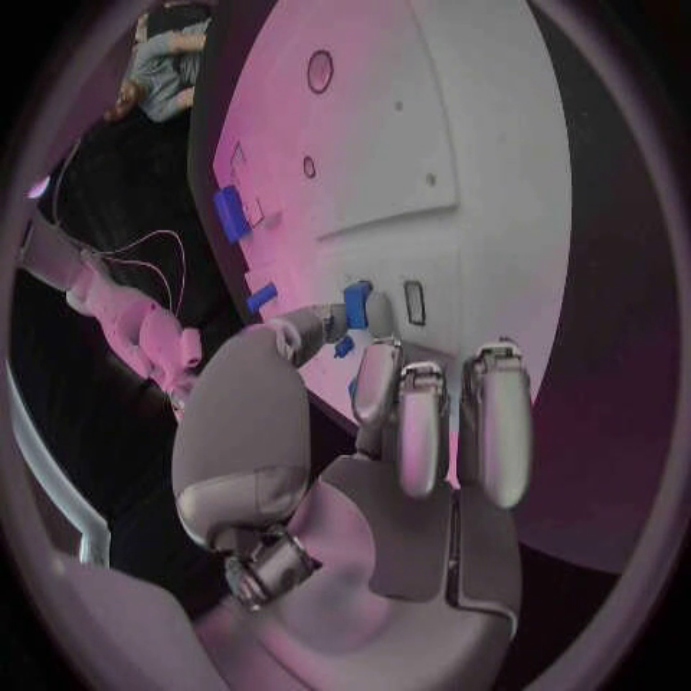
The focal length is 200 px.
### What's the depth of point (445, 164) in this frame?
62 millimeters

### Which of point (487, 233) or point (445, 301) is the shorter distance from the camera?
Point (487, 233)

### which of point (364, 196) and point (470, 182) does the camera see from farther away
Point (364, 196)

### What distance separates point (413, 252) from the camera?
95 millimeters

### Give the depth of point (382, 282) relative to the camera.
118 millimeters

### Let me check the distance from point (487, 233) to point (413, 252).
38 millimeters

